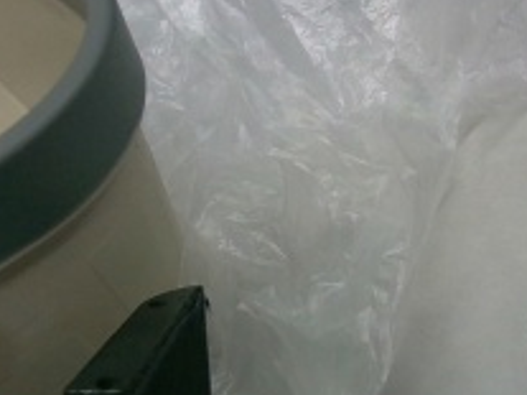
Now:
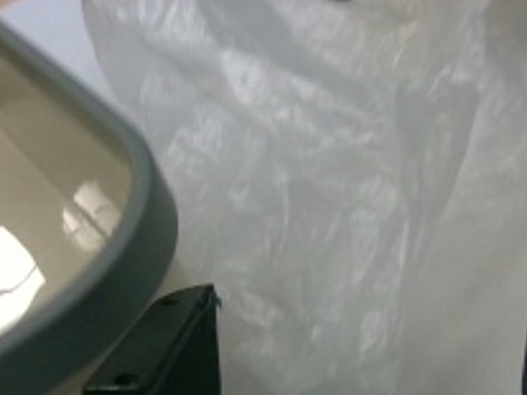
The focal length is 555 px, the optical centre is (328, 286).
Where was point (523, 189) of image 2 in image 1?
out of view
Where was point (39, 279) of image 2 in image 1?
out of view
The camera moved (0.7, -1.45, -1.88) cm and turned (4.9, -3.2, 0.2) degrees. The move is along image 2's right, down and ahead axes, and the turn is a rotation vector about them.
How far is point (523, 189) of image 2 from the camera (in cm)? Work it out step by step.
In image 1: out of view, so can't triangulate
Estimated depth ≈ 21.4 cm
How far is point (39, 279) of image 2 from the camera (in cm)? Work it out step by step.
In image 1: out of view, so can't triangulate
Estimated depth ≈ 21.6 cm
